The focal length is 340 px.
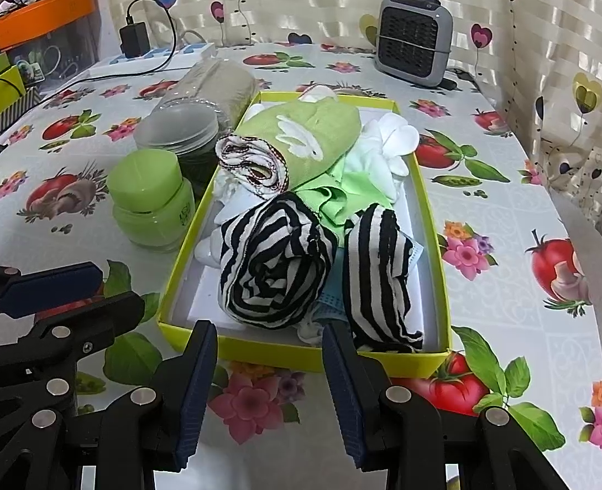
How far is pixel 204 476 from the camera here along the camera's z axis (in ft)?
0.450

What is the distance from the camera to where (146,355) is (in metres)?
0.181

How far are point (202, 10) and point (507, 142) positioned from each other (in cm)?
60.4

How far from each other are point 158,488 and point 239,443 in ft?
0.167

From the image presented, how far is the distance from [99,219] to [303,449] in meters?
0.242

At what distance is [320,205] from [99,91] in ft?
1.710

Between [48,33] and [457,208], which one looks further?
[48,33]

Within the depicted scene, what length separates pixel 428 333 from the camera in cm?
18.5

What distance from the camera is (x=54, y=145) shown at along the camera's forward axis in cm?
35.7

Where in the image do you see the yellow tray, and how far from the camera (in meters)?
(433, 239), 0.203 meters

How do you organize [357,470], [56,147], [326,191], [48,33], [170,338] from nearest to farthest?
[357,470] < [170,338] < [326,191] < [56,147] < [48,33]

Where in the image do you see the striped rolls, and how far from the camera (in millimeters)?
(275, 272), 172 millimeters

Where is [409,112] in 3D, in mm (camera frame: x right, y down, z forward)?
(141, -167, 394)

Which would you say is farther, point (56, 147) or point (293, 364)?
point (56, 147)

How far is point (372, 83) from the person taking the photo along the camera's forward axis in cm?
45.3

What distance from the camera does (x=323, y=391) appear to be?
0.171 meters

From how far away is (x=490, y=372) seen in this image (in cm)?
17.5

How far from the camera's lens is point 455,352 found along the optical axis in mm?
186

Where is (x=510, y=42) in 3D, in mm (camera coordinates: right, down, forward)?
(394, -363, 451)
